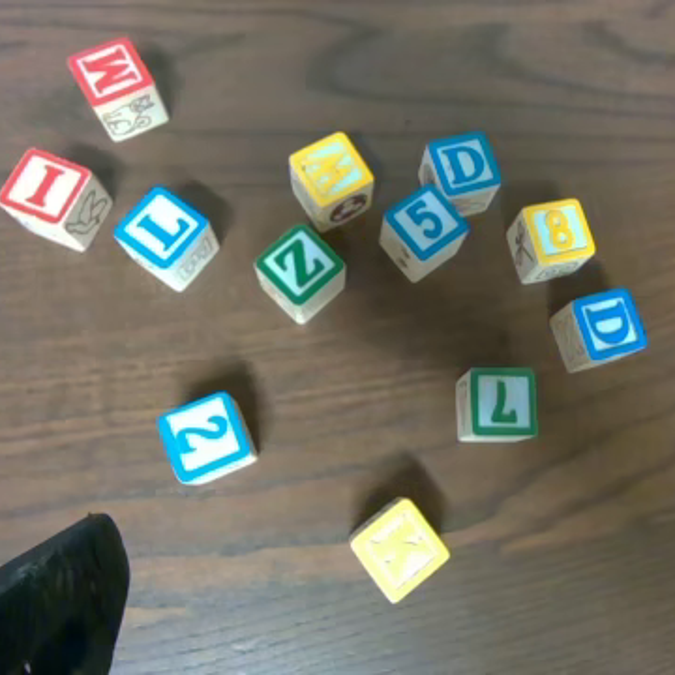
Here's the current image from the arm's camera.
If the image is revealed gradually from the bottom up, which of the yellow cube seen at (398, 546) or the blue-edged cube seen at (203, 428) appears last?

the blue-edged cube

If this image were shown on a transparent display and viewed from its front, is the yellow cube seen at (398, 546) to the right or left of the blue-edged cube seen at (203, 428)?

right

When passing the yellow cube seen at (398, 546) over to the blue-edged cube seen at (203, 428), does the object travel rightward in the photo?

no

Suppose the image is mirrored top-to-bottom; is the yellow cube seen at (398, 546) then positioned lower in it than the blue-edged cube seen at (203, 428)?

no

